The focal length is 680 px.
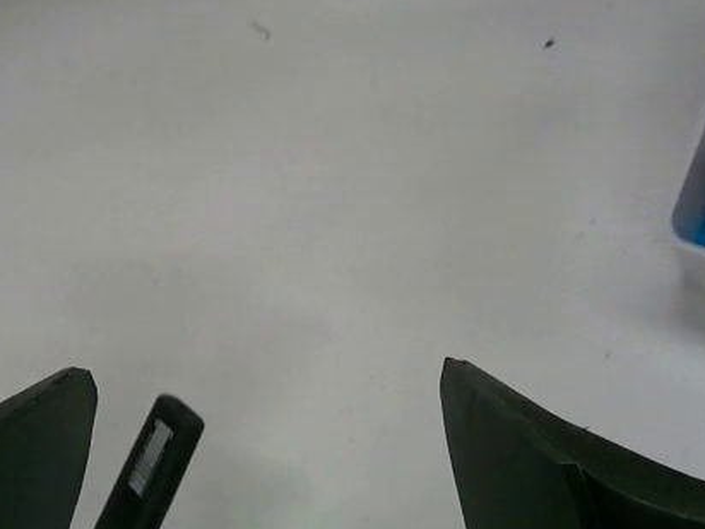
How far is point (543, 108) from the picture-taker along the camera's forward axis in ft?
1.088

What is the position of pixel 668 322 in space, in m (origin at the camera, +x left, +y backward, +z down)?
(-0.128, -0.286, 0.024)

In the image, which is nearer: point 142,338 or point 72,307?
point 142,338

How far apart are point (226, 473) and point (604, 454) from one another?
309 millimetres

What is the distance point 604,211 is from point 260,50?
0.235 metres

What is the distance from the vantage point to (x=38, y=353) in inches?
18.48

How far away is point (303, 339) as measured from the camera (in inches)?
14.40

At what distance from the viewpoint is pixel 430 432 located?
12.65 inches

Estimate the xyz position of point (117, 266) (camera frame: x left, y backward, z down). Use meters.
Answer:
(0.160, -0.449, 0.001)

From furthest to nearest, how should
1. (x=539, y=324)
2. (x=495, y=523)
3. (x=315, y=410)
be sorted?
(x=315, y=410), (x=539, y=324), (x=495, y=523)

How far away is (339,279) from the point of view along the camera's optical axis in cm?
36.4

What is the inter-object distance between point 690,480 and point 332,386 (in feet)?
0.894

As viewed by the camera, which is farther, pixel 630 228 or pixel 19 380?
pixel 19 380

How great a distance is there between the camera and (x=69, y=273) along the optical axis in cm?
47.1

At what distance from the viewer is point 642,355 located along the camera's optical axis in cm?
28.7

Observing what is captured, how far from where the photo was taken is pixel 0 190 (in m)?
0.537

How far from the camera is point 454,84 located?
0.357 metres

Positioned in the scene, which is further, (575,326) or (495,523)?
(575,326)

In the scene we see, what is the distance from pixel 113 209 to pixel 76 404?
1.172 ft

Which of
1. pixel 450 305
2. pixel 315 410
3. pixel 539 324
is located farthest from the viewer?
pixel 315 410

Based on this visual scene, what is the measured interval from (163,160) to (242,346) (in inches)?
5.87

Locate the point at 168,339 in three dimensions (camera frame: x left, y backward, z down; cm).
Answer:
(11.5, -41.2, 4.7)

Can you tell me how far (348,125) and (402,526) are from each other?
213 millimetres
